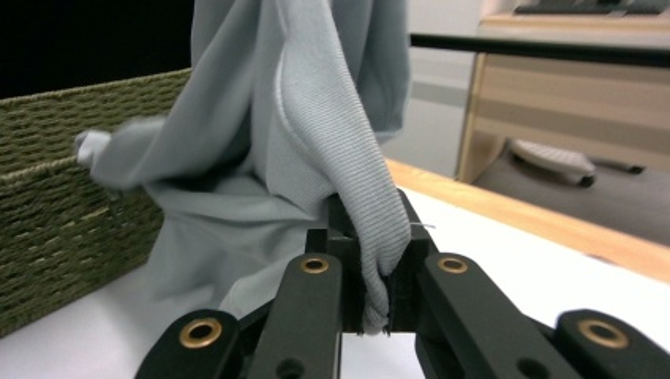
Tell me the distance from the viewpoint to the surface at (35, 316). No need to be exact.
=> I'd say 27 centimeters.
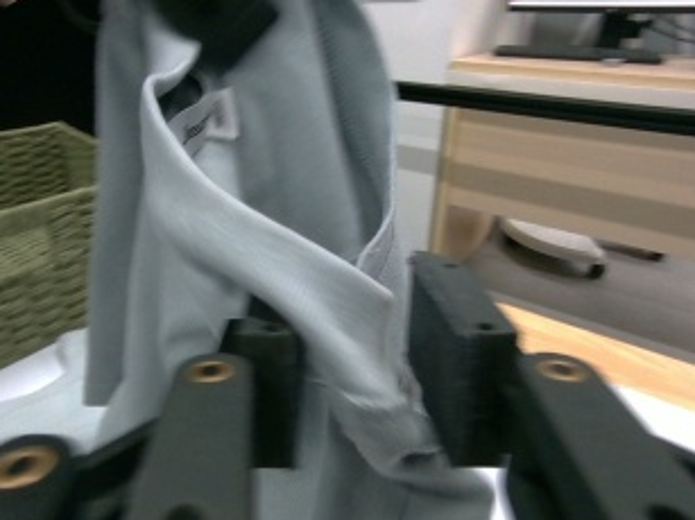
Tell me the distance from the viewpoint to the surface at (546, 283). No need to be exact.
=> I'd say 173 centimeters.
